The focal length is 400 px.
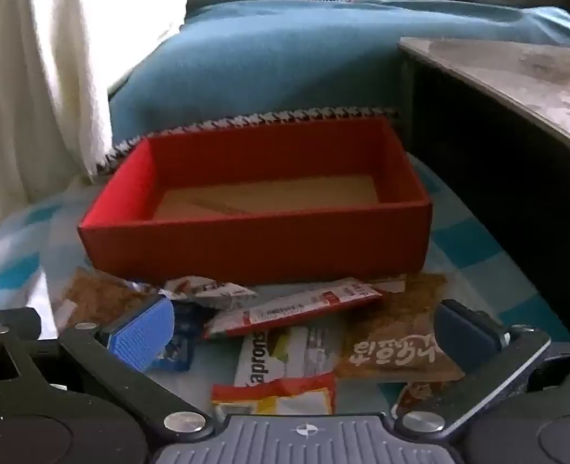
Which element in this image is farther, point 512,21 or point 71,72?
point 512,21

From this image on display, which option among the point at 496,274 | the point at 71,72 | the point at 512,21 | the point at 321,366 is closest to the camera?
the point at 321,366

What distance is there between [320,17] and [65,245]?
493mm

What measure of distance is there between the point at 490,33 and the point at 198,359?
1.809ft

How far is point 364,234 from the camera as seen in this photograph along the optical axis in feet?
0.981

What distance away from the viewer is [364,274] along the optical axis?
0.320 meters

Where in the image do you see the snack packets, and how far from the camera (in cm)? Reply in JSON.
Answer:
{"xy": [308, 329], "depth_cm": 27.1}

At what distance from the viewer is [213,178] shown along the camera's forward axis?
1.526ft

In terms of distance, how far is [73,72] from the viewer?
1.271 feet

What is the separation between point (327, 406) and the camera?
0.213 metres

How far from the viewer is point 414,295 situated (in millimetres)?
278

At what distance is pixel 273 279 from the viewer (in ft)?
1.067

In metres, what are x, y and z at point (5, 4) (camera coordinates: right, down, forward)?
(-0.334, -0.256, 0.331)

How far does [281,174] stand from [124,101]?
20.4 centimetres

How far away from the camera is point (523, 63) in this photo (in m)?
0.351

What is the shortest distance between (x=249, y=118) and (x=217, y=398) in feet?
1.023

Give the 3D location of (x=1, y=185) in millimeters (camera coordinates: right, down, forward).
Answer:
(-407, -59, 472)

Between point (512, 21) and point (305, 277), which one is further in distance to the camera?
point (512, 21)

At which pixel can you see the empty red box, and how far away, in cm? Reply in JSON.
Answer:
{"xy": [254, 242], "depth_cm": 30.4}
